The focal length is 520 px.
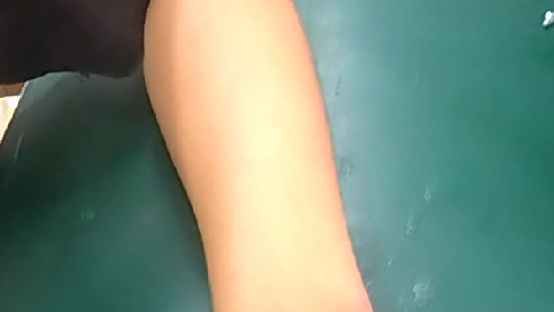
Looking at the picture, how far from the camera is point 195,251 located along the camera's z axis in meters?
0.25

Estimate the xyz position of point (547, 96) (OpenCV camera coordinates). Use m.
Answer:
(0.157, -0.035, 0.300)

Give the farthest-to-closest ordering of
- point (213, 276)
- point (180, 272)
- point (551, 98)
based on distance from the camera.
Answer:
1. point (551, 98)
2. point (180, 272)
3. point (213, 276)

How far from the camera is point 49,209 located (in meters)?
0.27

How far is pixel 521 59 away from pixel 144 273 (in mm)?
257

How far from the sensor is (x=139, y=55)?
0.864 feet

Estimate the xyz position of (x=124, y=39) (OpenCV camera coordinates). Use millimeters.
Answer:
(-72, -55, 249)

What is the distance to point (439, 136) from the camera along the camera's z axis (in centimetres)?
30.8

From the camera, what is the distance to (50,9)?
22.3 centimetres

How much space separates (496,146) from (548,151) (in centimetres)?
2.7

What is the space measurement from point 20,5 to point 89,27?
0.03 meters

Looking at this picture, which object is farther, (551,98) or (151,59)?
(551,98)

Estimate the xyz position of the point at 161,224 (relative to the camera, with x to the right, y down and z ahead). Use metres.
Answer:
(-0.057, 0.034, 0.260)

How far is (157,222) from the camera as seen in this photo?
26.1cm

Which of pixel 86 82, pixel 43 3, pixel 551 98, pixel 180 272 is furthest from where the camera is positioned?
pixel 86 82

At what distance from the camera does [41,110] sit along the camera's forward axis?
31.9 centimetres

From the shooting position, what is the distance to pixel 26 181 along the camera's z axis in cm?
29.0

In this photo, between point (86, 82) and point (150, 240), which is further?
point (86, 82)

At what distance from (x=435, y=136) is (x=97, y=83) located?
21.0cm

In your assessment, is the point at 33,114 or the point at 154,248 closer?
the point at 154,248

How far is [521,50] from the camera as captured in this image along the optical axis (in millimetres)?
327

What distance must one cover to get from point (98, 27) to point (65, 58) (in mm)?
27

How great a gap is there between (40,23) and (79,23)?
0.02m
